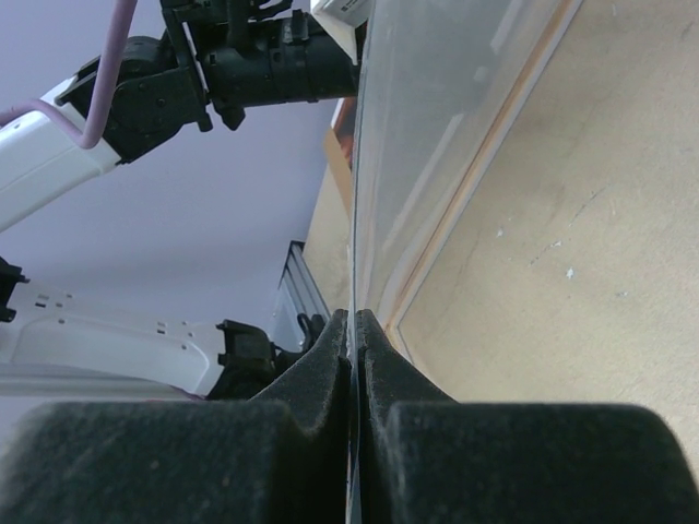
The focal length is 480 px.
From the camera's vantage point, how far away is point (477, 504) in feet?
0.097

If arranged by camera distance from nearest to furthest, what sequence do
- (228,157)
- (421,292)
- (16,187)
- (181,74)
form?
(181,74) → (16,187) → (421,292) → (228,157)

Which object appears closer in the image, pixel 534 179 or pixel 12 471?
pixel 12 471

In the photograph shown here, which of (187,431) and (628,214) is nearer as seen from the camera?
(187,431)

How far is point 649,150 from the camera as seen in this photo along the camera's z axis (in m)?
0.243

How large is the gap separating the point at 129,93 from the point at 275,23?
10.4cm

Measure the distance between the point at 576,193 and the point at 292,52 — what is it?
0.656ft

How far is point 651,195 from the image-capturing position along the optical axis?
0.783ft

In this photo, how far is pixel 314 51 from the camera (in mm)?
309

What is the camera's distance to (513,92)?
34.4 centimetres

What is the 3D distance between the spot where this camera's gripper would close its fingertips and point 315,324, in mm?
489

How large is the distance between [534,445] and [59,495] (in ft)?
0.104

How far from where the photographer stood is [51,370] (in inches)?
29.51

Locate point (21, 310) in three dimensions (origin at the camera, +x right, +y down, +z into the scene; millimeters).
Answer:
(-277, 41, 400)

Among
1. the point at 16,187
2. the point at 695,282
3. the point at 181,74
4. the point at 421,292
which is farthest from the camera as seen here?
the point at 421,292

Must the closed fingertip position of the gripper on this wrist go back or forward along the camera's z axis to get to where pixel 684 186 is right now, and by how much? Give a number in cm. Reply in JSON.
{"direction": "forward", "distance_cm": 7.4}

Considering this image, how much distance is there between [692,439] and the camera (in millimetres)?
206

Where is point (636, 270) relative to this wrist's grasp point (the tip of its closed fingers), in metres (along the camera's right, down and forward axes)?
(0.147, -0.014, 0.092)

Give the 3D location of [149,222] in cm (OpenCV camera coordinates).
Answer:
(-29.9, -5.9, 71.3)

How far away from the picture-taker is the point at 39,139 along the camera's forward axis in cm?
31.2

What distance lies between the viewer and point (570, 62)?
11.77 inches

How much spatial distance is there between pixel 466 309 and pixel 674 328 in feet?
0.518

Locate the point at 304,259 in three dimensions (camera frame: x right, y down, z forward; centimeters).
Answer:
(-7.1, -0.4, 74.5)

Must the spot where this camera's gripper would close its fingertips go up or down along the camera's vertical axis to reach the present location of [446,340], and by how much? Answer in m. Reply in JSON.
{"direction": "down", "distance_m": 0.046}

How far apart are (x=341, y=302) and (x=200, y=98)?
33.2 centimetres

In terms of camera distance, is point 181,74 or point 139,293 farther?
point 139,293

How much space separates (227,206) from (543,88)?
52.8cm
